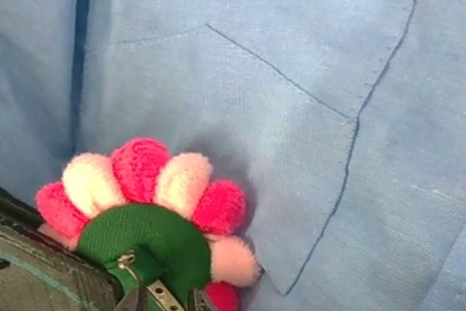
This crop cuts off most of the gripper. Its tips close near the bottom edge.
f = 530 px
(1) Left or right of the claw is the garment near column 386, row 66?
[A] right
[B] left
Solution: A
